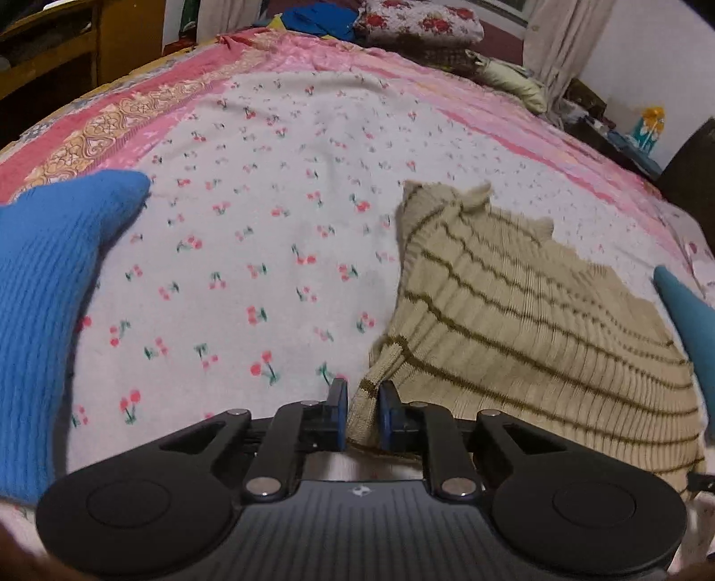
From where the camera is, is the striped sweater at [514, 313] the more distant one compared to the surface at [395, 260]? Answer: no
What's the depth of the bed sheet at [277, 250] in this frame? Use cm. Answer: 20.5 cm
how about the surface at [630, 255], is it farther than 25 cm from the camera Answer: yes
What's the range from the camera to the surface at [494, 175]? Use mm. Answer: 407 mm
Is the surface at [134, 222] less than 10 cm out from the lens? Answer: no
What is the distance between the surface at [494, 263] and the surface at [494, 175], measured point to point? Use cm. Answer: 26.8 cm
